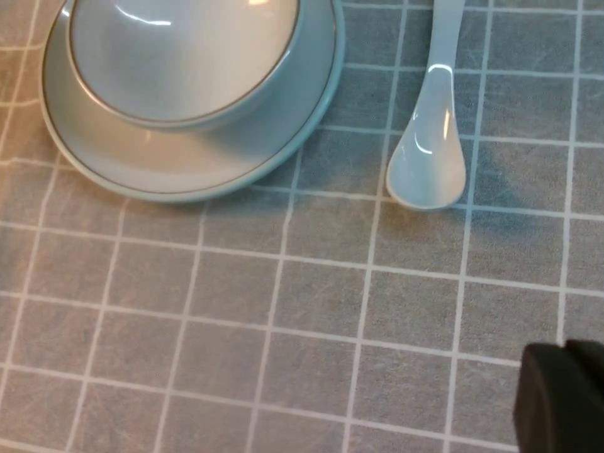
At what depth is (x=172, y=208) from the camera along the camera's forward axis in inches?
13.17

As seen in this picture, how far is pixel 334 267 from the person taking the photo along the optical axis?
304mm

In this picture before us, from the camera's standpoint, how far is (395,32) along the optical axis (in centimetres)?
33.2

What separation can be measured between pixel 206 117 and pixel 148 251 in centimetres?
8.9

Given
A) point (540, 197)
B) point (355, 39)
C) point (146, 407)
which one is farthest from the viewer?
point (355, 39)

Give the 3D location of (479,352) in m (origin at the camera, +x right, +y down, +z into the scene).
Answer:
(0.088, 0.063, 0.276)

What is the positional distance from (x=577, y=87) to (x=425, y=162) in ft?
0.317

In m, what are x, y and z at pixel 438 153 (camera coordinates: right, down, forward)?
(0.070, -0.037, 0.289)

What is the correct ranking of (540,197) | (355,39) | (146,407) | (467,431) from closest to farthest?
(467,431) < (540,197) < (146,407) < (355,39)

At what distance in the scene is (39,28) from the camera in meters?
0.390

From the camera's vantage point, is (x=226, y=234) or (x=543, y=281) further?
(x=226, y=234)

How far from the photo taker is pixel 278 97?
314 mm

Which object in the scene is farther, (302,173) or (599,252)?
(302,173)

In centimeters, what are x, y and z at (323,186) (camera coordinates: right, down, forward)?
(1.2, -2.2, 31.7)

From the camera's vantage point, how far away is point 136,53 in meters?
0.316

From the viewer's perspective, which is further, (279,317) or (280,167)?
(280,167)

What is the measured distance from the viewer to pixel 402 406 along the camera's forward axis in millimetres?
278

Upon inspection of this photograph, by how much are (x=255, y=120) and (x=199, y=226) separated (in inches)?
2.65

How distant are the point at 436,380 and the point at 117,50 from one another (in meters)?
0.240

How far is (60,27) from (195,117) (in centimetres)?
13.6

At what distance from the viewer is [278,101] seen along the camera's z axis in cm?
31.4

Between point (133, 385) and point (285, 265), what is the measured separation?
10.3 cm

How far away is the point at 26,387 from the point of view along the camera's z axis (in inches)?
12.89
